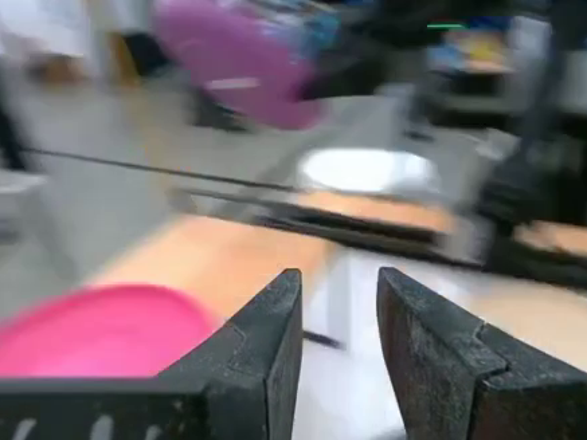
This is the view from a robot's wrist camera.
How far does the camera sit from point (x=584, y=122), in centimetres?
Around 78 centimetres.

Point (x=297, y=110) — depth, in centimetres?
Around 37 centimetres.

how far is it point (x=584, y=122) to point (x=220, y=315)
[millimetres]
Around 766 millimetres.

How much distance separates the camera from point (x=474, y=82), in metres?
Around 0.89 metres.

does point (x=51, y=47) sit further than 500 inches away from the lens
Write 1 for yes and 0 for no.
0

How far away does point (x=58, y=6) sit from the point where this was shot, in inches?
Around 204 inches.

